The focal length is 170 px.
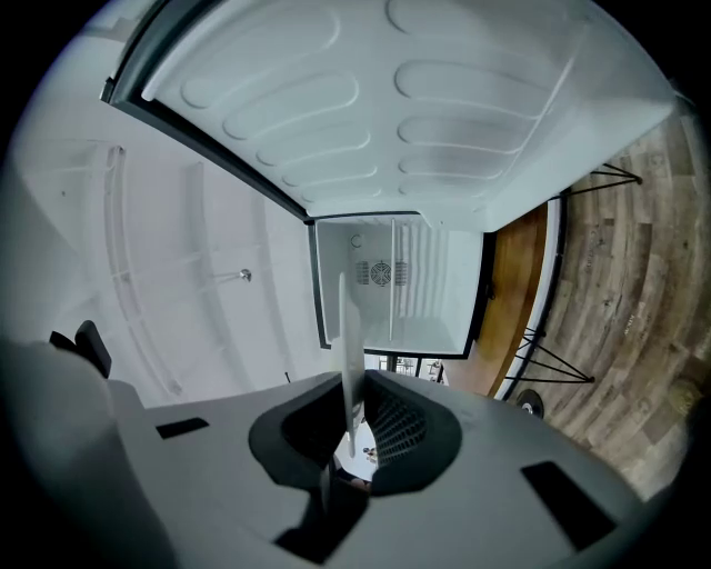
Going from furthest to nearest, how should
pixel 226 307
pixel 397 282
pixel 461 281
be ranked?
pixel 226 307, pixel 397 282, pixel 461 281

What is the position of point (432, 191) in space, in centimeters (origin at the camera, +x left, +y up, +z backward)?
(-15.4, 19.1, -30.0)

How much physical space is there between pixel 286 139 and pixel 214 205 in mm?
3589

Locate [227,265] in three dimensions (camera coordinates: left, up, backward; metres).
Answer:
(2.533, 0.395, -2.779)

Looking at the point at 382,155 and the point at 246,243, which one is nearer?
the point at 382,155

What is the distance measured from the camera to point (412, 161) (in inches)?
8.85

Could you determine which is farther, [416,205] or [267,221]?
[267,221]

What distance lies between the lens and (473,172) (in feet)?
0.729

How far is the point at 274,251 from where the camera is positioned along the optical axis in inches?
159.31

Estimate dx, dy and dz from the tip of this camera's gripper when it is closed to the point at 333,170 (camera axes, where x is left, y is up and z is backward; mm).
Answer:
(34, 251, -149)

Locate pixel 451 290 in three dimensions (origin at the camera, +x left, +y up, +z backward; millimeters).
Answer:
(-409, -23, -672)

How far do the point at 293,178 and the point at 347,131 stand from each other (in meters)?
0.143

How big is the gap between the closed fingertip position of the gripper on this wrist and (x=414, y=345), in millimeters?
563

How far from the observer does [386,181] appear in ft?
0.929

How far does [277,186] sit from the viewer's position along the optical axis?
28.7 cm

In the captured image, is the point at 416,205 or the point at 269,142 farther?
the point at 416,205

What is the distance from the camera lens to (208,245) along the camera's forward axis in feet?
7.760

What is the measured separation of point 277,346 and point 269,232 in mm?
2975

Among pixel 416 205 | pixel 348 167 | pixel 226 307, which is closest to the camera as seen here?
pixel 348 167

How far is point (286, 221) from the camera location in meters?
3.998

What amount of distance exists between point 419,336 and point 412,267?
29.4 cm

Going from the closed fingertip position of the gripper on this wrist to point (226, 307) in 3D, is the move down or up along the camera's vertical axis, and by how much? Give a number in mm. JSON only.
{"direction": "down", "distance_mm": 379}

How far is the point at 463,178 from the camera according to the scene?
0.242 m

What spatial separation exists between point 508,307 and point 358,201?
0.470 metres

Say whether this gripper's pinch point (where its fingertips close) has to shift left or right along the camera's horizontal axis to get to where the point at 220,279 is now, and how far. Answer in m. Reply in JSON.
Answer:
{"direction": "left", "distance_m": 2.578}

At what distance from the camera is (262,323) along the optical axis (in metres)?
3.714

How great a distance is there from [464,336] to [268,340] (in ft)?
14.482
